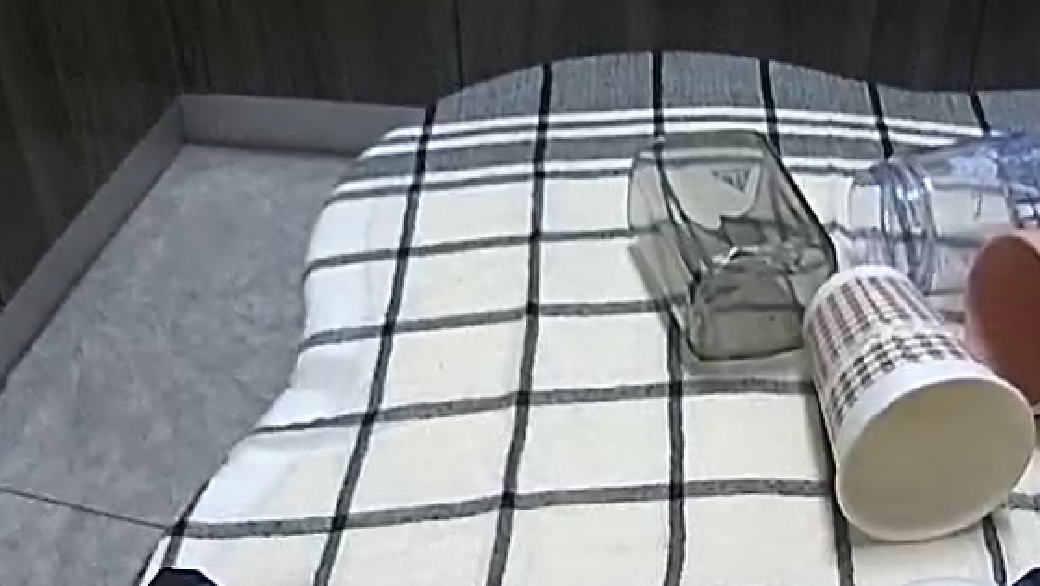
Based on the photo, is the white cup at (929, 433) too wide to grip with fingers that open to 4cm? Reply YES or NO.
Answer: YES.
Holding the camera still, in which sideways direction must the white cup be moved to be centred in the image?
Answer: Left.
